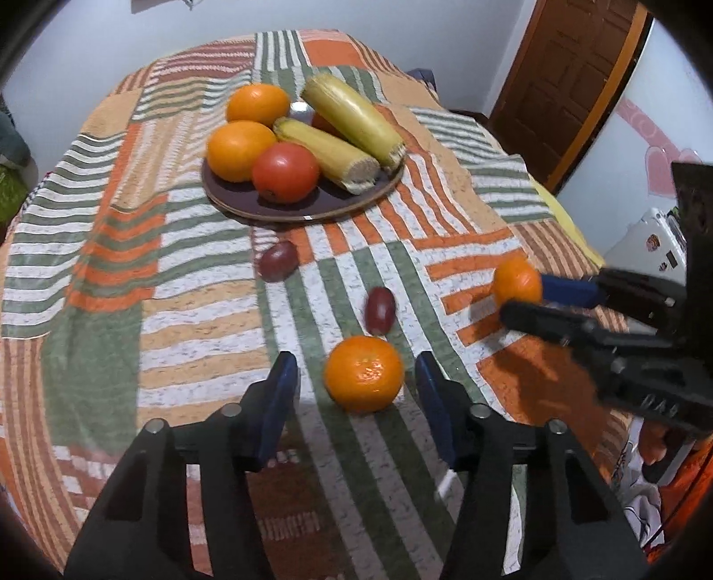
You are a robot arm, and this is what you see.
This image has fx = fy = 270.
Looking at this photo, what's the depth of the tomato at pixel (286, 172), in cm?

17.3 centimeters

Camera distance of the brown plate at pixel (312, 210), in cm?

19.6 centimeters

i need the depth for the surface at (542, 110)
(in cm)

125.6 centimeters

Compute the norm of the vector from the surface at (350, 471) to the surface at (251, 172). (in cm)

21.4 centimeters

